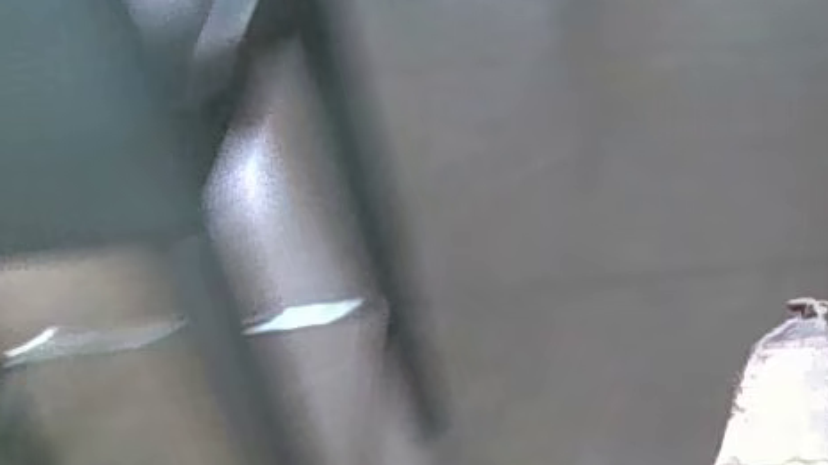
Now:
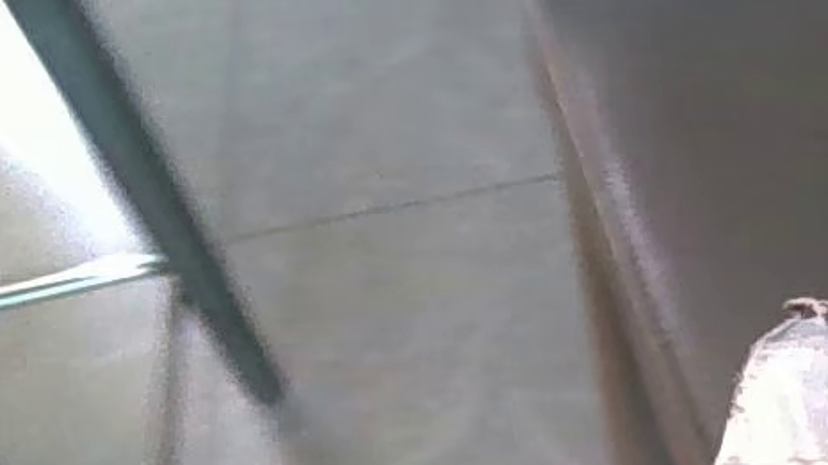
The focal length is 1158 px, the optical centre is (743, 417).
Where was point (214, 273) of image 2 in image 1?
[397, 325]
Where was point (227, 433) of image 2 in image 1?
[392, 459]
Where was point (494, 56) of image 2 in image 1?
[634, 166]
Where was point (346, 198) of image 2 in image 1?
[500, 275]
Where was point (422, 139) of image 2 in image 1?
[569, 231]
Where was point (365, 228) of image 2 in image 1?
[516, 302]
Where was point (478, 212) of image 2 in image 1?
[615, 297]
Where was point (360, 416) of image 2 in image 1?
[506, 458]
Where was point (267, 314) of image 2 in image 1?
[428, 366]
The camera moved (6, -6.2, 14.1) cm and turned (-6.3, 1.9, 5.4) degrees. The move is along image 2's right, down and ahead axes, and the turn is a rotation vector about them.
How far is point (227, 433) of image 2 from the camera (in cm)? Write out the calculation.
In image 1: (392, 459)
Lens distortion: small
Corrected for the turn = (392, 459) rotated by (6.3, -1.9, -5.4) degrees = (349, 367)
Shift in x = 349 - 227 = 122 px
Pixels from centre = 349 - 743 = -394 px
Depth = (focal length × move right - pixels from centre × move ahead) / shift = (1158 × 6 - (-394) × 14.1) / 122 = (6948 - (-5555.4)) / 122 = 12503.4 / 122 = 102.5 cm
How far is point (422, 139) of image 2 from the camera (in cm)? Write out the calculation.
In image 1: (569, 231)
Lens distortion: small
Corrected for the turn = (569, 231) rotated by (6.3, -1.9, -5.4) degrees = (502, 116)
Shift in x = 502 - 422 = 80 px
Pixels from centre = 502 - 743 = -241 px
Depth = (focal length × move right - pixels from centre × move ahead) / shift = (1158 × 6 - (-241) × 14.1) / 80 = (6948 - (-3398.1)) / 80 = 10346.1 / 80 = 129.3 cm
